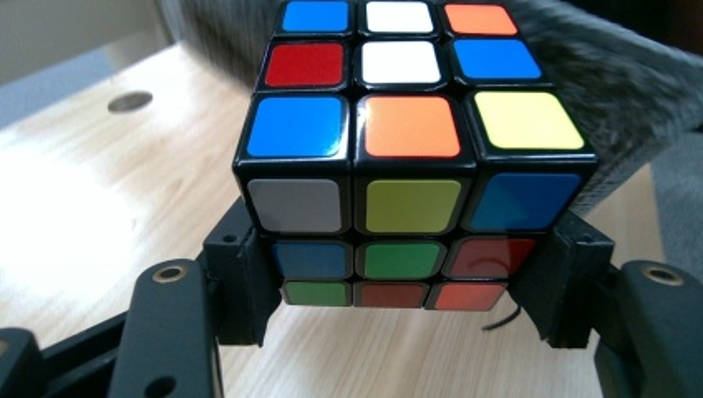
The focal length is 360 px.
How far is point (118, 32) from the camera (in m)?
1.49
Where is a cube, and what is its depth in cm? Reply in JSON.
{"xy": [290, 166], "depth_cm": 6.4}
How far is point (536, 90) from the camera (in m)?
0.07
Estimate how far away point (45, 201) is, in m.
0.29
